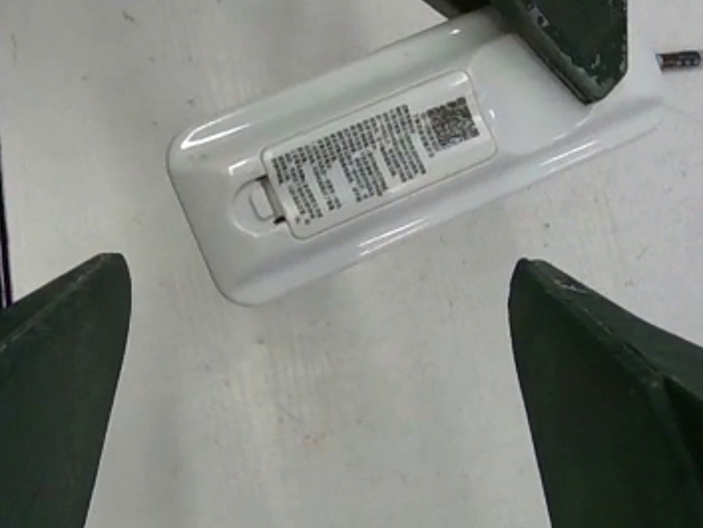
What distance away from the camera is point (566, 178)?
438 millimetres

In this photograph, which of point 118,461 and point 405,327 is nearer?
point 118,461

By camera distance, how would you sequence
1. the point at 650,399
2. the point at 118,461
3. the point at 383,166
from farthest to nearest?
the point at 118,461 → the point at 383,166 → the point at 650,399

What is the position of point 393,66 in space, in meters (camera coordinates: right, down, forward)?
(0.010, -0.048, 0.189)

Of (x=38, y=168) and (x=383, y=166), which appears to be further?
(x=38, y=168)

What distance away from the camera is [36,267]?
351mm

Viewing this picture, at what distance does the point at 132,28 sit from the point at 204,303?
14.2 cm

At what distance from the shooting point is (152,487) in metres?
0.350

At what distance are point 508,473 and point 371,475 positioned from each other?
0.071m

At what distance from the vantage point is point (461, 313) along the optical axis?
405 mm

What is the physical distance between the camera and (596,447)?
10.6 cm

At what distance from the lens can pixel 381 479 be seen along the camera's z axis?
1.245 feet

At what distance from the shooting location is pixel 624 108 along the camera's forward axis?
0.201 m

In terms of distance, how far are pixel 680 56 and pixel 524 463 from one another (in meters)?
0.260

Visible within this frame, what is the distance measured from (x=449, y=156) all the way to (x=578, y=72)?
0.038 meters

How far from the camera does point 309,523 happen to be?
367 mm

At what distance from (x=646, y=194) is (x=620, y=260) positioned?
45 mm

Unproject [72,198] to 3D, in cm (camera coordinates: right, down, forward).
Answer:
(-12.9, -3.1, 36.0)

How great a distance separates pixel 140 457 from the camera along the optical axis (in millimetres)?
350

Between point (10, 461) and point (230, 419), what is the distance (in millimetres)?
272

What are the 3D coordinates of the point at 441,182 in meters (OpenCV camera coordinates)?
(0.022, -0.020, 0.191)

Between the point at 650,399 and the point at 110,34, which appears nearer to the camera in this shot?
the point at 650,399

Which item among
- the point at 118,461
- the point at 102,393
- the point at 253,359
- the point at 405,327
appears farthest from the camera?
the point at 405,327
